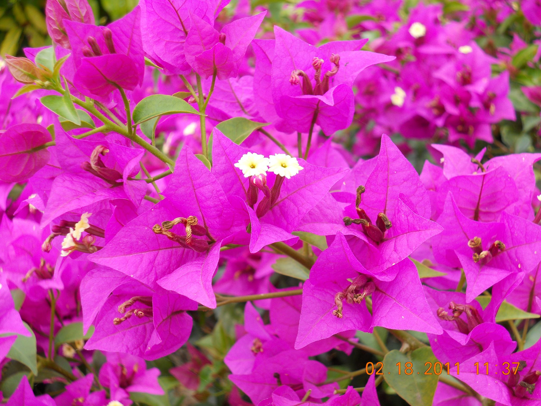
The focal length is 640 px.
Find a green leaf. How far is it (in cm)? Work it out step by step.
Location: (160, 107)
Edges: (133, 110), (198, 111)
Apparent size = sqrt((198 - 133)^2 + (111 - 110)^2) = 65 px
Real size: about 1.8 cm
Depth = focal length * real size / apparent size = 640 * 1.8 / 65 = 17.7 cm
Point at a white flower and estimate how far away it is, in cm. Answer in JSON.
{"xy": [284, 165], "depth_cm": 17.4}
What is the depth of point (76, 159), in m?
0.179
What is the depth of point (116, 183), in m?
0.183
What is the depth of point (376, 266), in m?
0.181
